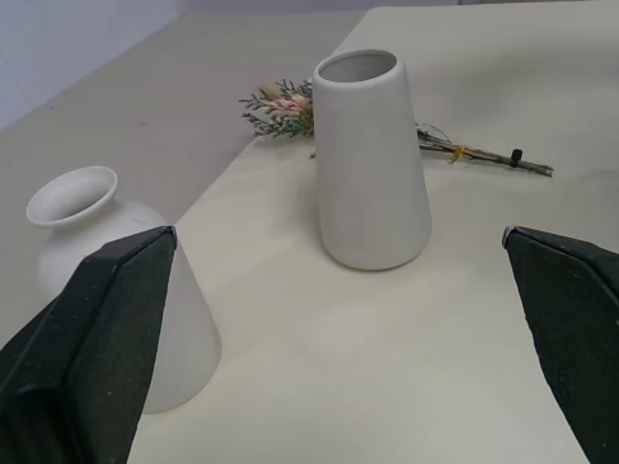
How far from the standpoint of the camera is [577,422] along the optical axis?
0.271ft

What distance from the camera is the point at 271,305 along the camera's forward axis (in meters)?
0.35

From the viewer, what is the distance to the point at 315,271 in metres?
0.36

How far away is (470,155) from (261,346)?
0.24m

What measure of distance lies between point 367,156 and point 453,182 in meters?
0.14

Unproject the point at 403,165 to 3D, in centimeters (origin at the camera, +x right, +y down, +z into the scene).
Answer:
(5.7, -4.0, 30.6)

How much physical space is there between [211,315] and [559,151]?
0.31 metres

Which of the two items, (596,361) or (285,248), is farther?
(285,248)

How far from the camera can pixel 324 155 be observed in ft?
1.01

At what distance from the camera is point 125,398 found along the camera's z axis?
2.91 inches

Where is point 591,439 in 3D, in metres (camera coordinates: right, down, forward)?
(0.043, 0.032, 0.079)

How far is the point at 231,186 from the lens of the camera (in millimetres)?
464

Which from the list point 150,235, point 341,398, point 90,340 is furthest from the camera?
point 341,398

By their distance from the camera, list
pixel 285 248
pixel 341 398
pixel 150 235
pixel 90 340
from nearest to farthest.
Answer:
1. pixel 90 340
2. pixel 150 235
3. pixel 341 398
4. pixel 285 248

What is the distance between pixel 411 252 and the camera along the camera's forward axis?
343 mm

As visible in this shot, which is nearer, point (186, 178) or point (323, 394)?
point (323, 394)

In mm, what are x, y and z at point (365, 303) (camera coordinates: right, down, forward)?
(37, 47, 334)

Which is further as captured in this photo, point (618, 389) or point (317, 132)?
point (317, 132)

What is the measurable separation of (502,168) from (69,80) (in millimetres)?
653

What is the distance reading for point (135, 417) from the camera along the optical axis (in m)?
0.08

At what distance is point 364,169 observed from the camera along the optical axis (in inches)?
11.75

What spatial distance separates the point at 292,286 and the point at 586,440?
0.925 ft

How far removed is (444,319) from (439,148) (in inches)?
6.96
